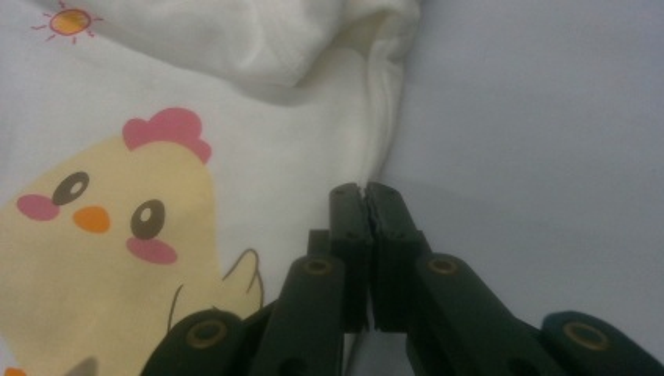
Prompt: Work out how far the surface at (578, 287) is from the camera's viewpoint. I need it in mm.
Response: 99 mm

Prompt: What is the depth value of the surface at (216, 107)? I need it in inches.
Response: 4.7 in

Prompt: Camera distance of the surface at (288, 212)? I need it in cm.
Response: 9.6 cm

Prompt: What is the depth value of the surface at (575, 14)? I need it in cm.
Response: 11.6 cm

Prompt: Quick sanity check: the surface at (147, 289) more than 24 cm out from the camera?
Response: No

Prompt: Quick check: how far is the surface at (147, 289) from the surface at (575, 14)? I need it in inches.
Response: 6.4 in

